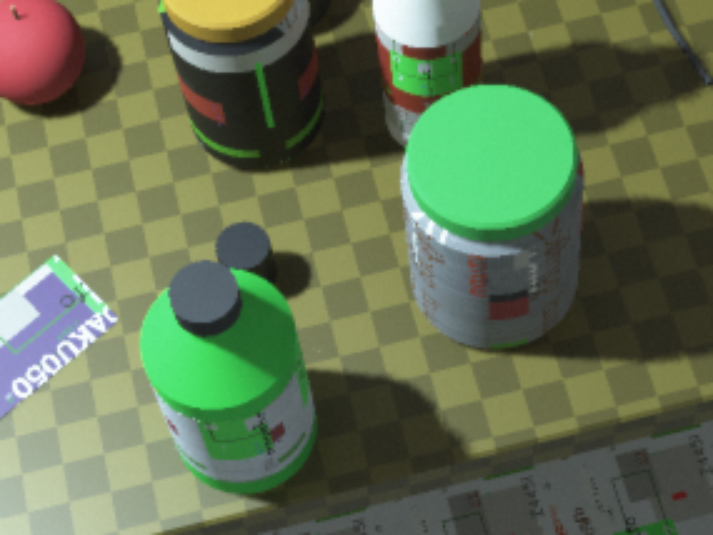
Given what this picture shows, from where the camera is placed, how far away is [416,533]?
1815mm

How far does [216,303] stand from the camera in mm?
766

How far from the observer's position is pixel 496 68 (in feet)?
3.230

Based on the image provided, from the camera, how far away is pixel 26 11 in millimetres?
959

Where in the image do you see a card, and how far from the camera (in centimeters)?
[21,341], 92.5 centimeters

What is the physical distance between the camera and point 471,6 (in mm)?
867

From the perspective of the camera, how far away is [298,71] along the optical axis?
906 millimetres

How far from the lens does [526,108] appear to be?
82.8cm
